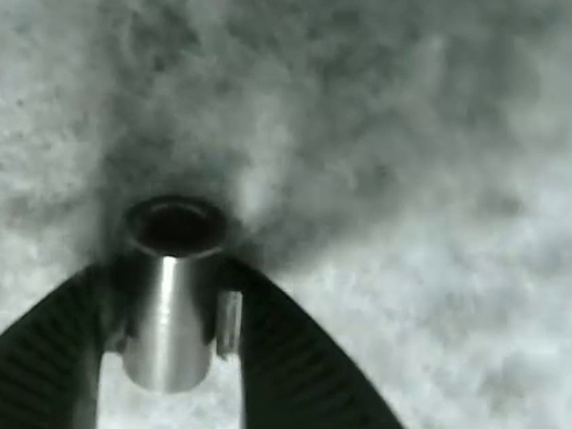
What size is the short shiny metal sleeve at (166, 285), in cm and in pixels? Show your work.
Real size: about 3.8 cm
Edge pixels: (156, 389), (176, 196)
Size in pixels = sqrt((176 - 156)^2 + (389 - 196)^2) = 194 px
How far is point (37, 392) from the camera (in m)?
0.089
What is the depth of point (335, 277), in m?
0.121
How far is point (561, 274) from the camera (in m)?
0.113
